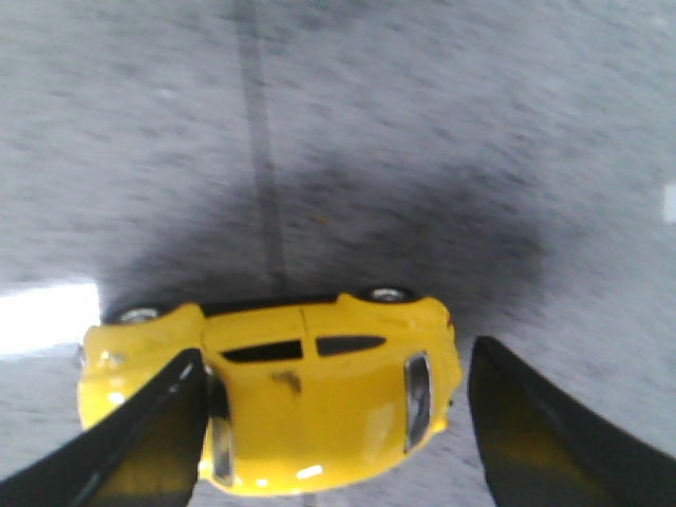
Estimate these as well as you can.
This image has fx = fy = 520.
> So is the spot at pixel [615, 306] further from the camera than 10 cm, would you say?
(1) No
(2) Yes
2
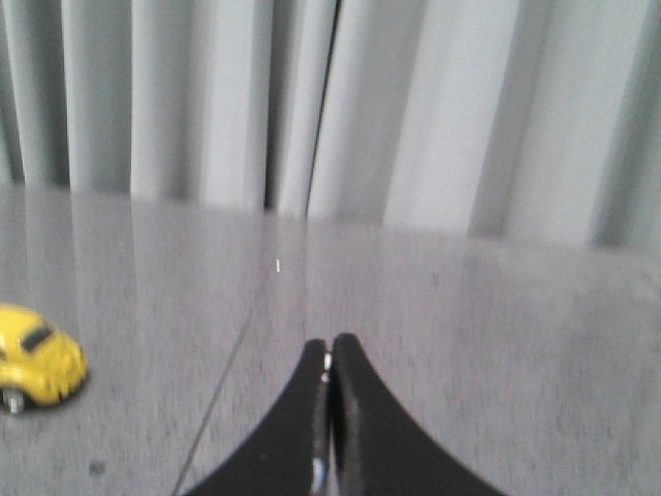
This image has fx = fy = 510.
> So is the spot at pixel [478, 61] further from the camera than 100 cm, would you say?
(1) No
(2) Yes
1
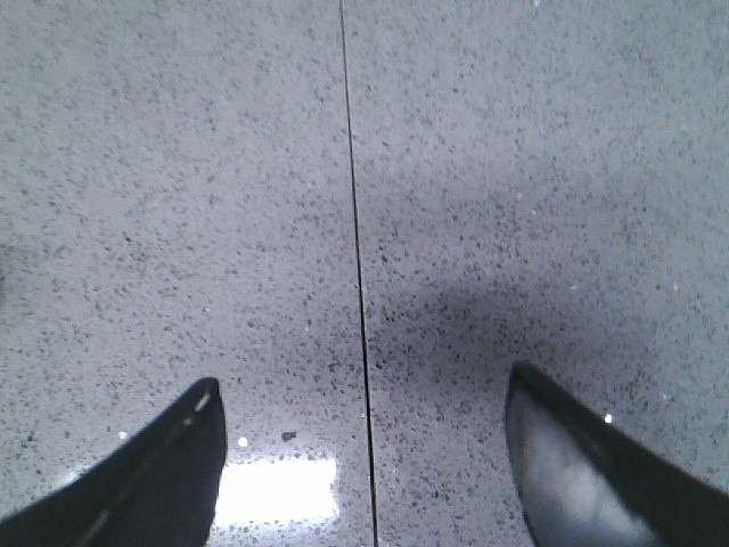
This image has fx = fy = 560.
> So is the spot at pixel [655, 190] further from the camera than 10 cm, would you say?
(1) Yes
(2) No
1
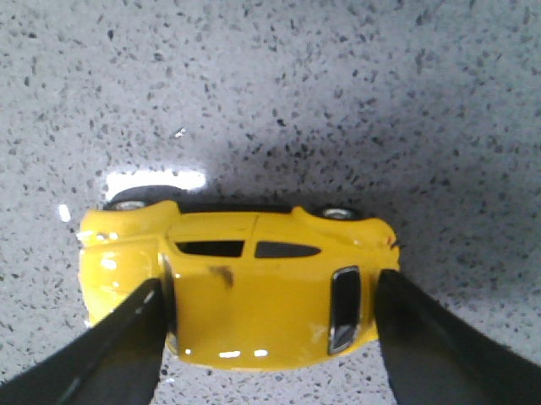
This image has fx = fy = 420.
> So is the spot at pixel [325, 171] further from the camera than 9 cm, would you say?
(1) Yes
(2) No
1
